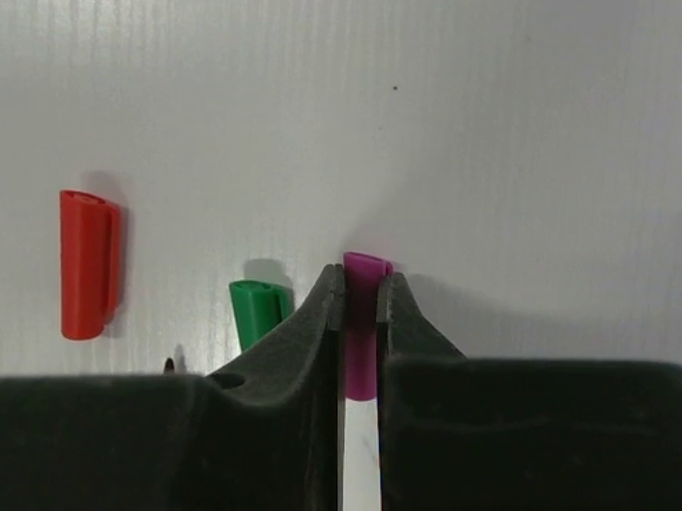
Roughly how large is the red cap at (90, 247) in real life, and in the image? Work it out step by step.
True size ≈ 4.1 cm
Opposite edges: (90, 194), (90, 338)
Size in pixels = 338 - 194 = 144 px
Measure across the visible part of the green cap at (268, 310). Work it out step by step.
True size ≈ 1.6 cm
Opposite edges: (234, 317), (291, 306)
Size in pixels = sqrt((291 - 234)^2 + (317 - 306)^2) = 58 px
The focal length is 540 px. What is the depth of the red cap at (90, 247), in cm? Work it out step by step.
Depth = focal length * true size / size in pixels = 540 * 4.1 / 144 = 15.4 cm
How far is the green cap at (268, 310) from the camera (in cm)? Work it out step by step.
Depth = focal length * true size / size in pixels = 540 * 1.6 / 58 = 14.9 cm
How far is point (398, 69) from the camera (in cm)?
14.5
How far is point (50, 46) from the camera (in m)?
0.15
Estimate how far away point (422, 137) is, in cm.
14.8
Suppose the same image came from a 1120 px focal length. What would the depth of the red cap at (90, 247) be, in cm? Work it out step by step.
Depth = focal length * true size / size in pixels = 1120 * 4.1 / 144 = 31.9 cm
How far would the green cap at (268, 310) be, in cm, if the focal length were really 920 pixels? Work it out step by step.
Depth = focal length * true size / size in pixels = 920 * 1.6 / 58 = 25.4 cm
